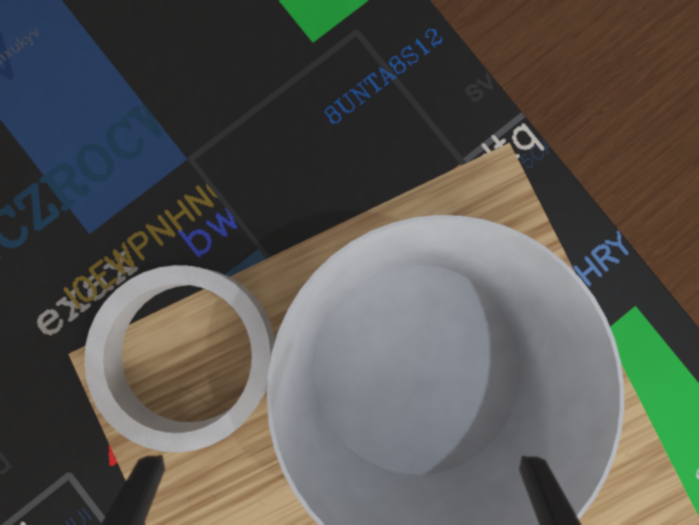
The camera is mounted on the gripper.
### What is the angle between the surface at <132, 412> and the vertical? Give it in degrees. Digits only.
1

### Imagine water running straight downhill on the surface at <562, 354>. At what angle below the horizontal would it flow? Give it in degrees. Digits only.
79

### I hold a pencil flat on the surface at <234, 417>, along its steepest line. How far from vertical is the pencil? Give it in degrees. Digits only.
90

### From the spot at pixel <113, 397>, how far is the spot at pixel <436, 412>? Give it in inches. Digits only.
6.7

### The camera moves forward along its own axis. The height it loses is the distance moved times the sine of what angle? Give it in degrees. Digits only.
86

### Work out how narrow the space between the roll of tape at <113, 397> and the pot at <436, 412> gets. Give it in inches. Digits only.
0.6

